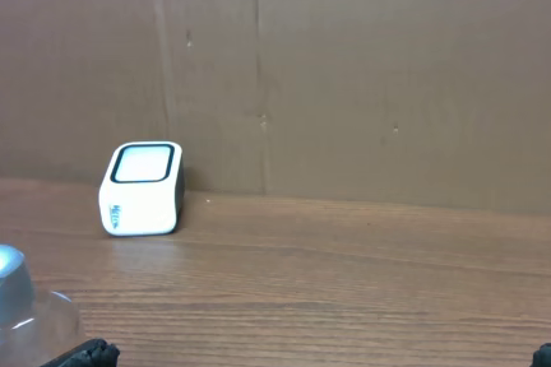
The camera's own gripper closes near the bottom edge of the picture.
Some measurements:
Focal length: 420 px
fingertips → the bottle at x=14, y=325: 16cm.
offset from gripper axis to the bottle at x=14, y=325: Left by 14cm, then down by 5cm.
